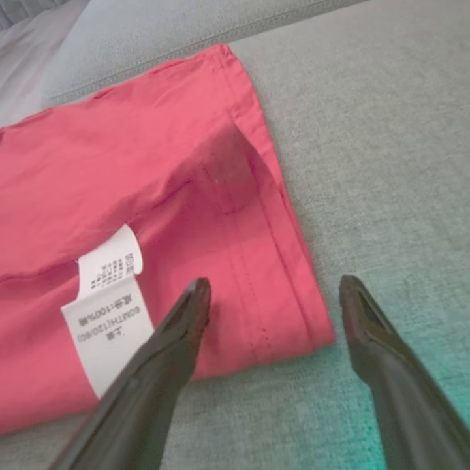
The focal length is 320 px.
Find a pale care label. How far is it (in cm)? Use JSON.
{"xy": [108, 317], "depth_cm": 10.1}
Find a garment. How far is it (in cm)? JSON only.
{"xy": [151, 158], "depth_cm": 17.3}
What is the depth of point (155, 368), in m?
0.074
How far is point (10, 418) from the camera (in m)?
0.106
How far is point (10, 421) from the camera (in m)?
0.106
